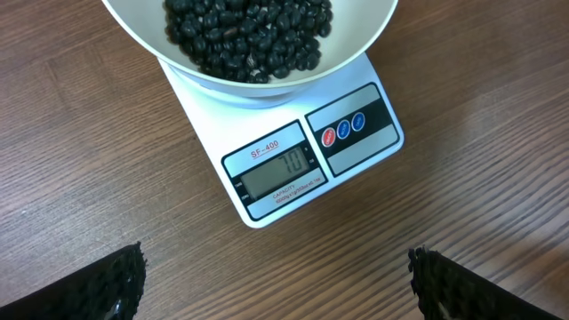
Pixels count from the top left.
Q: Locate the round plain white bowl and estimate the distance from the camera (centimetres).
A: (142, 40), 13.3 cm
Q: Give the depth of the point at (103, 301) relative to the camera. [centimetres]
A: I'd say 7.5 cm.
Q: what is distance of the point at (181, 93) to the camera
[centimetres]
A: It's roughly 21.4 cm from the lens.
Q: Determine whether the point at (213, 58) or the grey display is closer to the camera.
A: The point at (213, 58) is the nearer one.
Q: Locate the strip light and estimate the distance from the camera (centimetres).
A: There isn't a strip light in this view.
